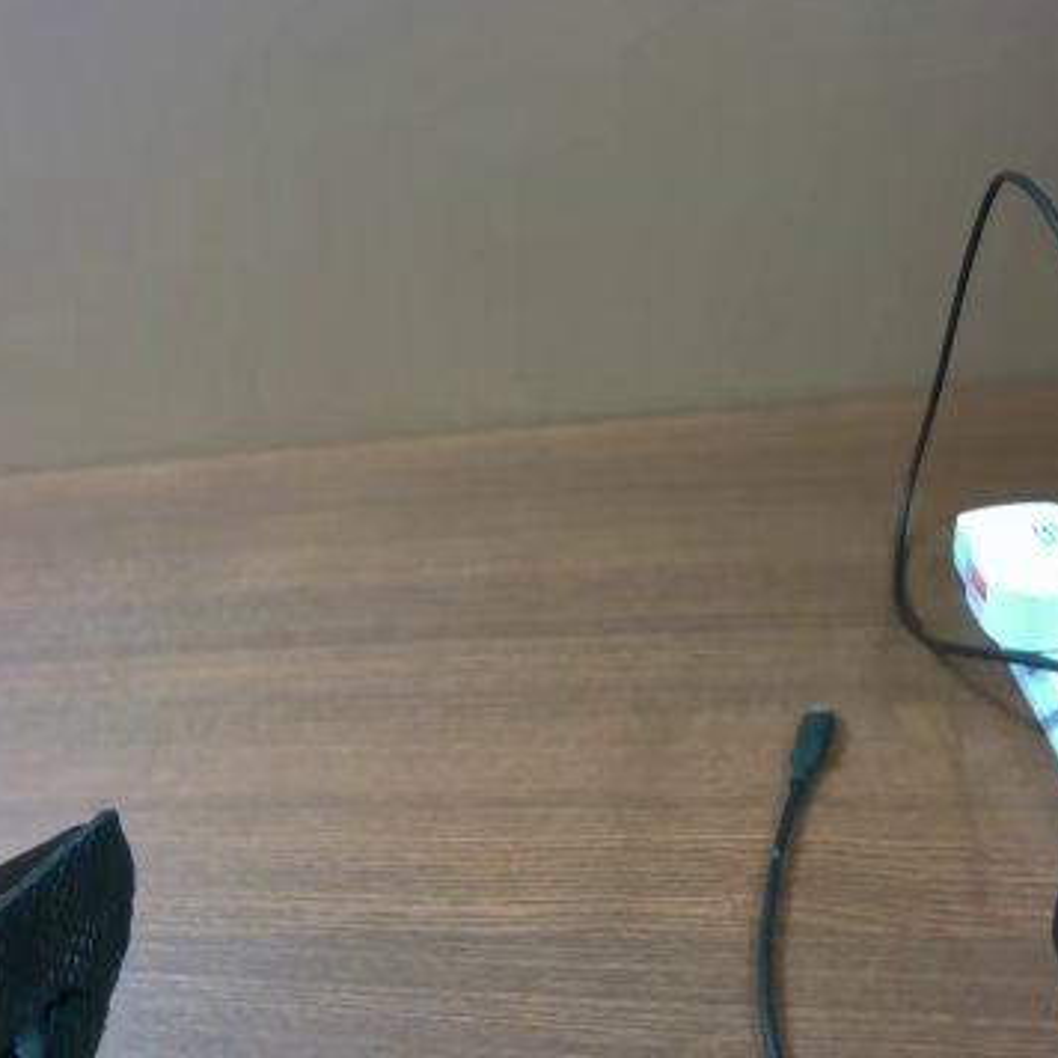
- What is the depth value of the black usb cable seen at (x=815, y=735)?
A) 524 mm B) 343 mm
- B
